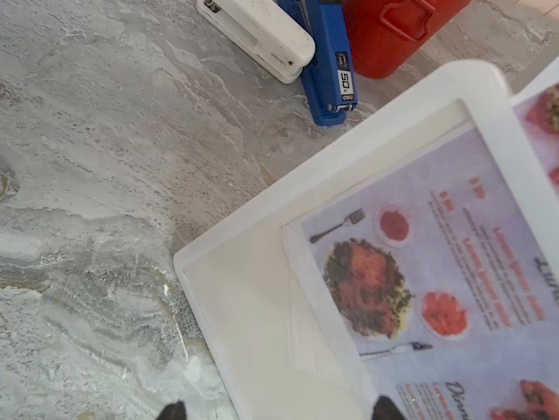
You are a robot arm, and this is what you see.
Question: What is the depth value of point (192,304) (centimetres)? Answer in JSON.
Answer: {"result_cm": 25.5}

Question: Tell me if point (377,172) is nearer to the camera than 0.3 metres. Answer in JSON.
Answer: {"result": true}

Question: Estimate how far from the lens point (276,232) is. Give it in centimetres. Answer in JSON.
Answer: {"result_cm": 17.9}

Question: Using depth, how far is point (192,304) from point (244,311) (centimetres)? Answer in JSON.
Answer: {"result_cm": 5.6}

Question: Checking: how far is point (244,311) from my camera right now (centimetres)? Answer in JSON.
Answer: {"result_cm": 21.5}

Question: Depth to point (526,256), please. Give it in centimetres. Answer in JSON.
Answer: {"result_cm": 10.9}

